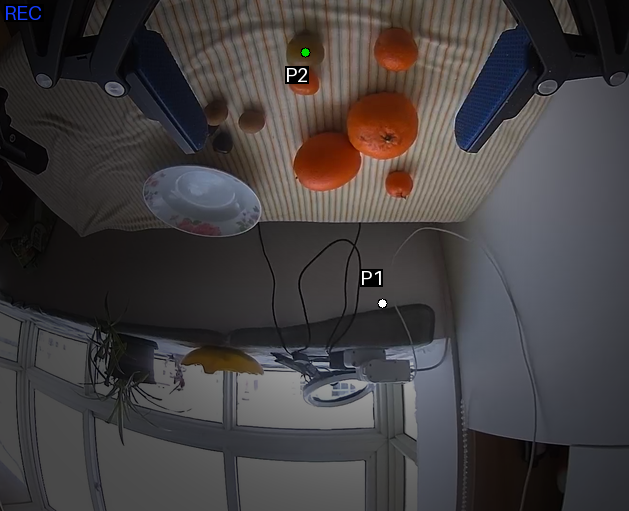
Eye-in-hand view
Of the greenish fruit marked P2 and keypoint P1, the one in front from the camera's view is the greenish fruit marked P2.
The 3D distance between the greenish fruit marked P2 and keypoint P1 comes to 493 mm.
